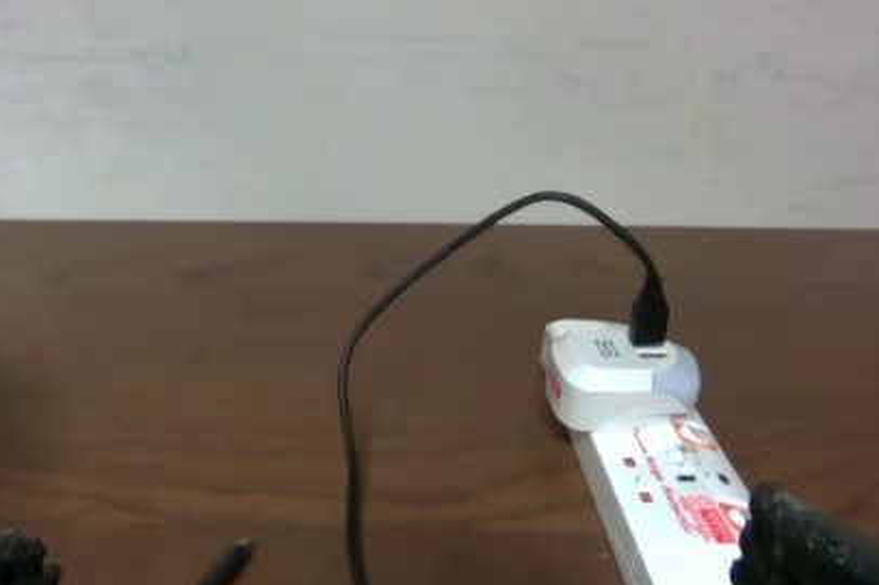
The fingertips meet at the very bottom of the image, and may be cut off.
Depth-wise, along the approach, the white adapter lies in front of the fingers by 16.7cm.
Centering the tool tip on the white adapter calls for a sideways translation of 12.3cm right.
